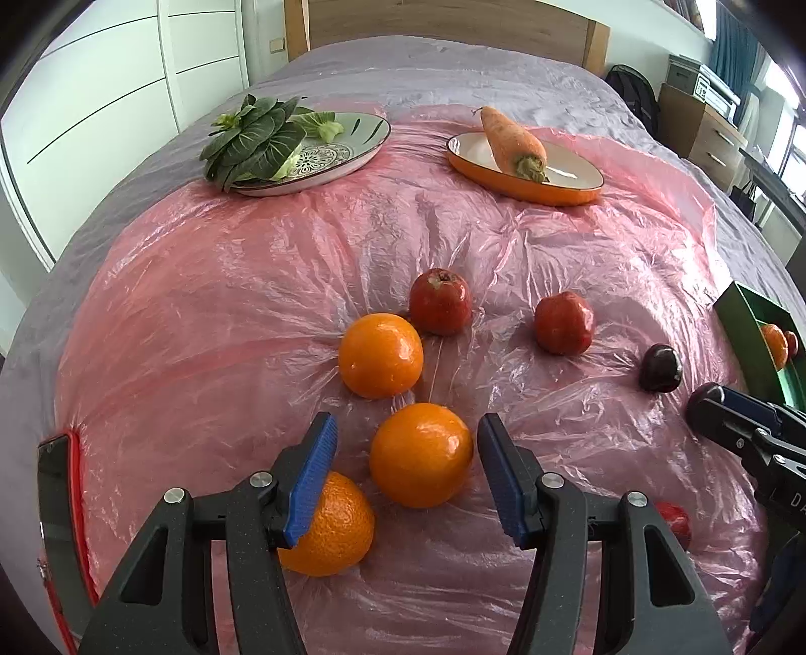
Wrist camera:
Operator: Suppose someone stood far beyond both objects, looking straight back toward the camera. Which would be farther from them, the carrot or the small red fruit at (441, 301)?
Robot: the small red fruit
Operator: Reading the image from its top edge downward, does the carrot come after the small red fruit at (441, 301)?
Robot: no
